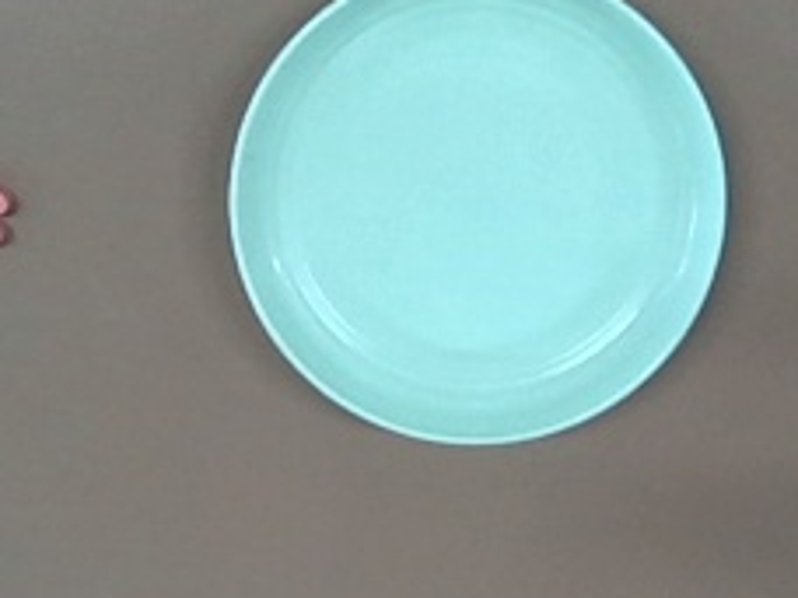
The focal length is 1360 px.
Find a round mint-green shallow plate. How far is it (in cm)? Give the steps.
Position in the image: (474, 166)
Edge pixels: (232, 201), (722, 201)
Span in pixels = 722 − 232 = 490 px
True span ≈ 19.7 cm
Distance = focal length × true span / span in pixels = 1360 × 19.7 / 490 = 54.7 cm
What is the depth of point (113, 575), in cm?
62.5
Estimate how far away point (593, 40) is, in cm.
53.7
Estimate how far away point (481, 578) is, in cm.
62.1
